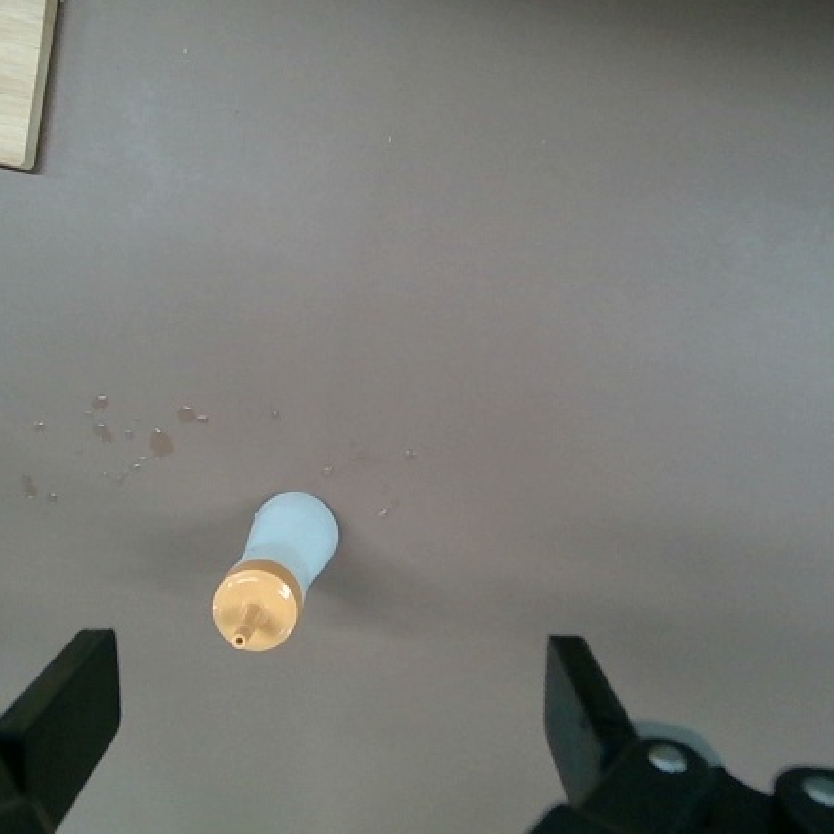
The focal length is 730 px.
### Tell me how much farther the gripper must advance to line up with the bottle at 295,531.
368 millimetres

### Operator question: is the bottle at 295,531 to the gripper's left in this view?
Yep

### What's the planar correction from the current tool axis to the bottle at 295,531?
Left: 53 millimetres; down: 92 millimetres

